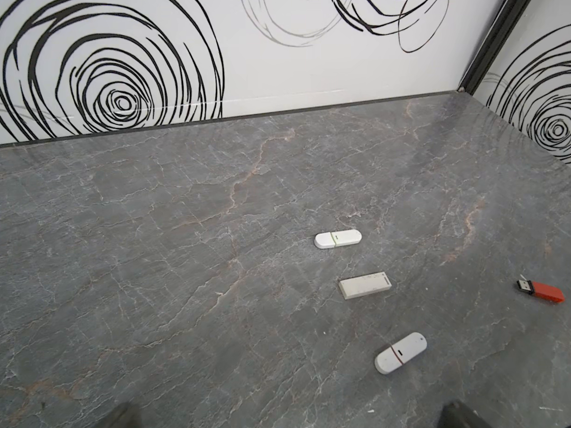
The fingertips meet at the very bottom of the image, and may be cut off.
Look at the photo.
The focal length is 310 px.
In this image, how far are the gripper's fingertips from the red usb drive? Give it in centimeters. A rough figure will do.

41 centimetres

